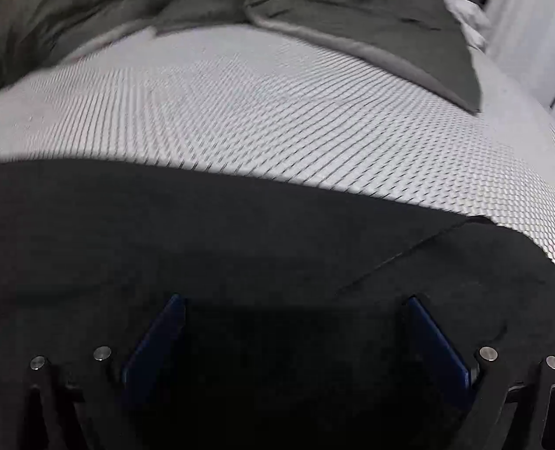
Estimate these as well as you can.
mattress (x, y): (x=282, y=104)
